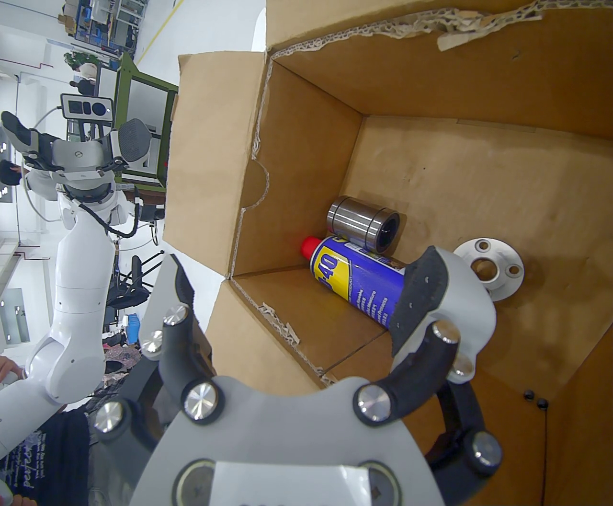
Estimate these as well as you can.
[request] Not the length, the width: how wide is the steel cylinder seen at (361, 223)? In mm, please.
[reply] ~48 millimeters
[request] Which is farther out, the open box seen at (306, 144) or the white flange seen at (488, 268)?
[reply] the open box
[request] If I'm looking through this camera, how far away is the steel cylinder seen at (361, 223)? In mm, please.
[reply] ~249 millimeters
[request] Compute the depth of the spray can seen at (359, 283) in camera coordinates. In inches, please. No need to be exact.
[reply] ~9 inches
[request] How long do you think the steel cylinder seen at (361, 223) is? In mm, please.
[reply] ~85 millimeters
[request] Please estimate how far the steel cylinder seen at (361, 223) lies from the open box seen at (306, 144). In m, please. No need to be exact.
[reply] ~0.11 meters
